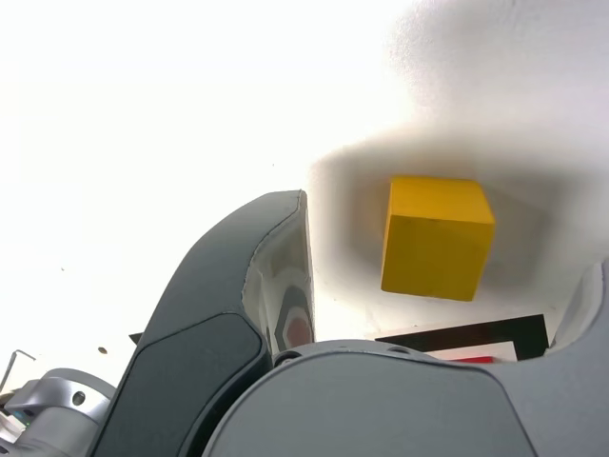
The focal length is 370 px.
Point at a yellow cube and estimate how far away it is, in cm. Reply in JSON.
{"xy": [441, 221], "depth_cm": 14.5}
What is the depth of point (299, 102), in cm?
17.2
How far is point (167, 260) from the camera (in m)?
0.244
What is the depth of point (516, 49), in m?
0.144
